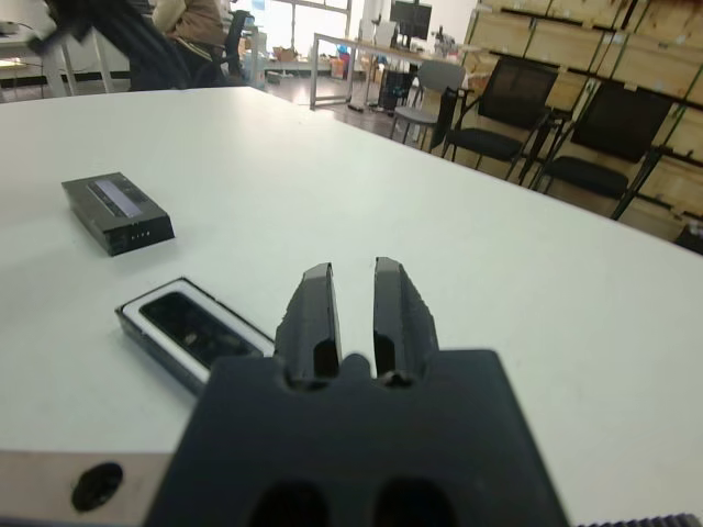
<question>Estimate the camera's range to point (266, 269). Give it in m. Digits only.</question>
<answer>0.30</answer>
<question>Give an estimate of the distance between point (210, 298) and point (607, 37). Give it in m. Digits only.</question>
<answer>2.90</answer>
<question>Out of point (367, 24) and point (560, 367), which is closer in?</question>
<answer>point (560, 367)</answer>
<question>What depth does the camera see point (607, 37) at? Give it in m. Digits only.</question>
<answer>2.01</answer>
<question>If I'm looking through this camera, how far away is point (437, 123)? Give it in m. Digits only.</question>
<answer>2.30</answer>
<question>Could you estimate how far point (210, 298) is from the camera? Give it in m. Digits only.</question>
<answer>0.23</answer>
